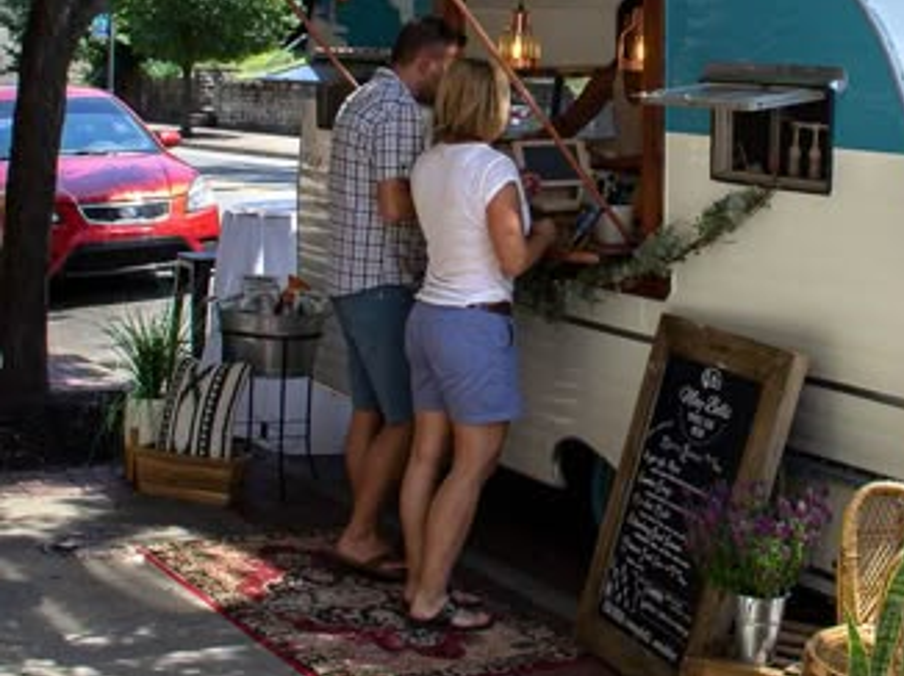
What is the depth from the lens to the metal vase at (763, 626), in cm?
460.2
